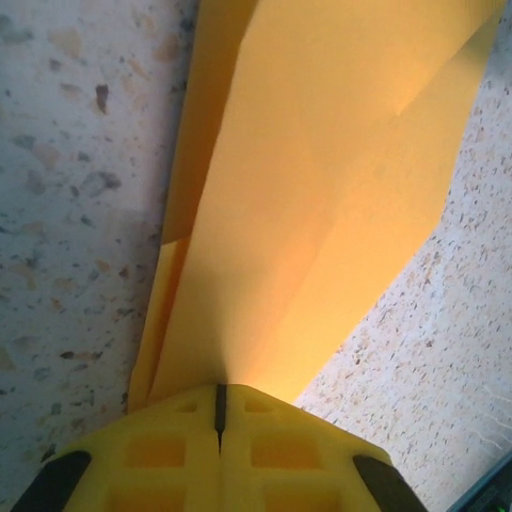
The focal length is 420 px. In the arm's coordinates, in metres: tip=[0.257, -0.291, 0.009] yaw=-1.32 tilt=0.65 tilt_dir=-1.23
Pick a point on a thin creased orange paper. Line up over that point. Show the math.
Thin creased orange paper: at (326, 107)
Spot straight below the gripper: (214, 402)
Offset right in the image ≈ 0.026 m
Offset up in the image ≈ 0.062 m
Image right, in the arm's axes = (cos(yaw), sin(yaw)) = (cos(-1.32), sin(-1.32)) = (0.248, -0.969)
Image up, in the arm's axes = (-sin(yaw), cos(yaw)) = (0.969, 0.248)
Move = offset right · image right + offset up · image up = 0.026 · (0.248, -0.969) + 0.062 · (0.969, 0.248) = (0.067, -0.010) m
New position = tip + move = (0.257, -0.291) + (0.067, -0.010) = (0.324, -0.301) m
Distance to move = √(0.067² + (-0.010)²) = 0.068 m
Lined up to begin with (within 0.02 m)? 0.068 ≥ 0.02, so no
